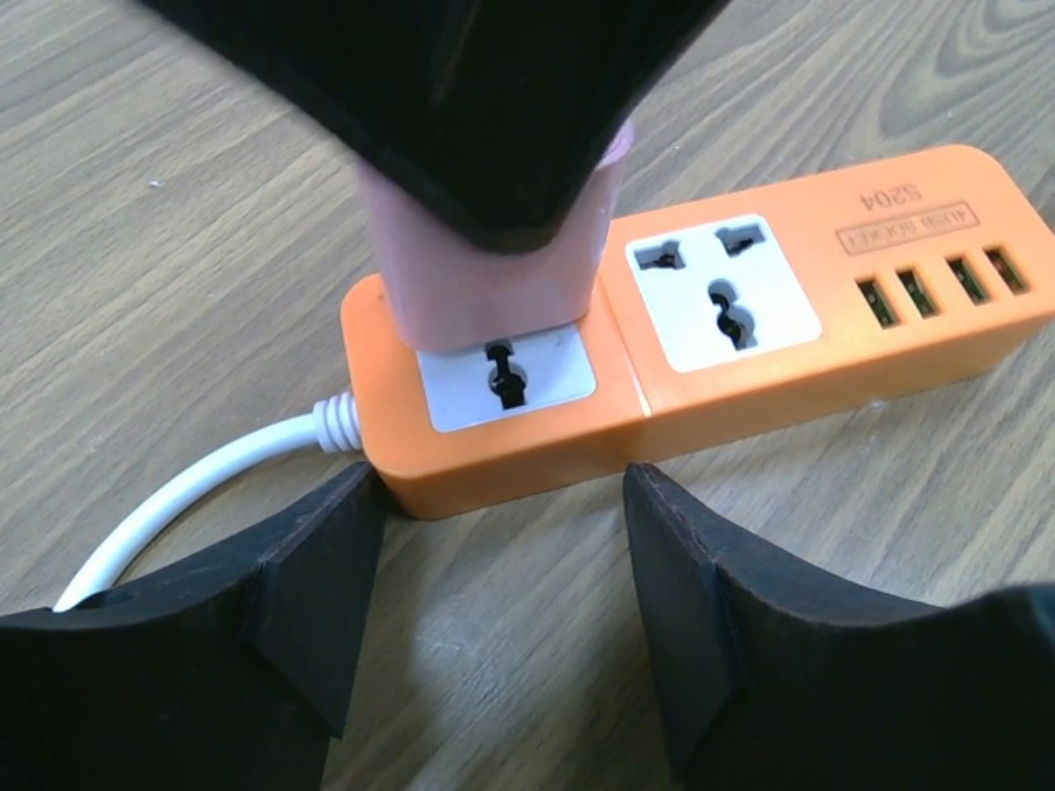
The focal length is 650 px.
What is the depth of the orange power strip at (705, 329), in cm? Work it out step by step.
Physical span ≈ 5.5 cm
Endpoints: (677, 206), (731, 439)
Apparent span = √((731 - 677)² + (439 - 206)²) = 239 px
Distance = focal length × physical span / apparent span = 650 × 5.5 / 239 = 15.0 cm
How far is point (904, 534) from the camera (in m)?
0.148
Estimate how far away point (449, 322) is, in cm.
11.8
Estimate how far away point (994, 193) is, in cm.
14.8
